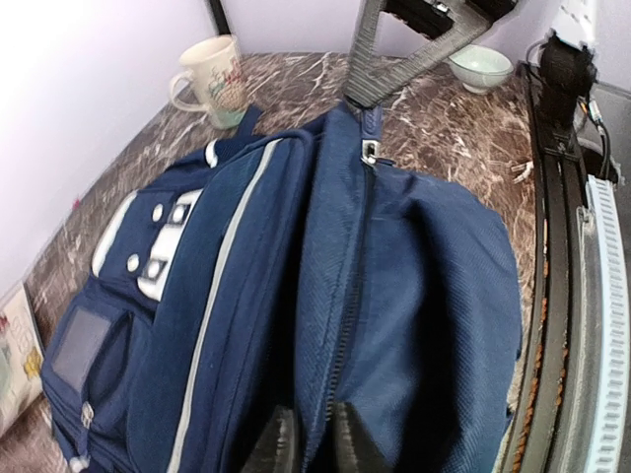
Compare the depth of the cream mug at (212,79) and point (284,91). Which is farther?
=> Point (284,91)
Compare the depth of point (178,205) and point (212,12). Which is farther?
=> Point (212,12)
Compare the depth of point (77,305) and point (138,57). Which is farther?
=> Point (138,57)
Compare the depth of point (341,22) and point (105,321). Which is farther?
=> Point (341,22)
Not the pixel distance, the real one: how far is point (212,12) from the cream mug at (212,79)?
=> 0.443 metres
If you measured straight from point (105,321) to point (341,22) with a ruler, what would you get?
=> 0.736 metres
